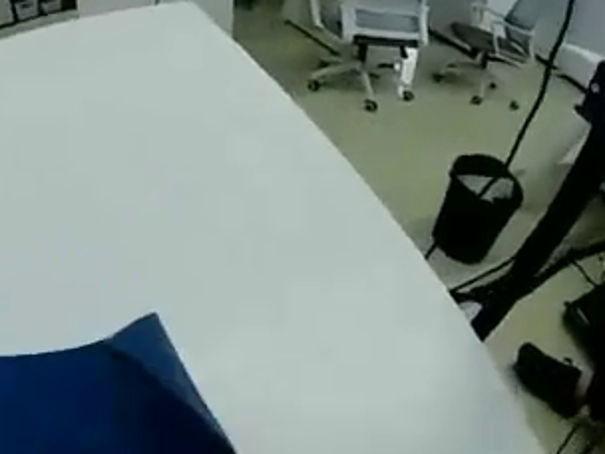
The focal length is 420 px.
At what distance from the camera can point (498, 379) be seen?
0.735 ft

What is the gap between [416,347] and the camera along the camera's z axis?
0.774 ft

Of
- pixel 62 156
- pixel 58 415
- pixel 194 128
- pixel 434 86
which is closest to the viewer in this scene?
pixel 58 415

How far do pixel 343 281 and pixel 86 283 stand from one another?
0.539ft

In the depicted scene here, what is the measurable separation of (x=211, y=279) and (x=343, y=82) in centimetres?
231.5

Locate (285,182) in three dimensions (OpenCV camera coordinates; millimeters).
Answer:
(-13, -36, 336)

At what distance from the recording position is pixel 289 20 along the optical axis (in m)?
3.156

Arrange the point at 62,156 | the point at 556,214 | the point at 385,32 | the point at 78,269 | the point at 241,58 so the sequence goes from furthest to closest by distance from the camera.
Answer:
1. the point at 385,32
2. the point at 241,58
3. the point at 556,214
4. the point at 62,156
5. the point at 78,269

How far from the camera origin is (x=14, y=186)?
0.302 m

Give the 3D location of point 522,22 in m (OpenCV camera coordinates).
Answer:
(1.738, -1.572, 2.632)

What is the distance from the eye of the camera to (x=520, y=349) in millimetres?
1025

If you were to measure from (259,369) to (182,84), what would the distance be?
0.367 metres

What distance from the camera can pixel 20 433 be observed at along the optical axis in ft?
0.497

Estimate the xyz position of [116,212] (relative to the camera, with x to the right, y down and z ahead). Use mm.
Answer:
(-137, -13, 289)

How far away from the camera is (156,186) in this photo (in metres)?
0.316

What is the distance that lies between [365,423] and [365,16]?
6.617 ft

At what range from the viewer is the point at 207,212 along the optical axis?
0.300m

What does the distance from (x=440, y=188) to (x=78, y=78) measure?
1497 millimetres

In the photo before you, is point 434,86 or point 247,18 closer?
point 434,86

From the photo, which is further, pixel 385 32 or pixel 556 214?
pixel 385 32

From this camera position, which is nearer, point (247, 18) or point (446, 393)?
point (446, 393)

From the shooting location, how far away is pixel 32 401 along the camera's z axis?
16.5 cm

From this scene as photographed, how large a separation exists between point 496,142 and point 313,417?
7.438ft
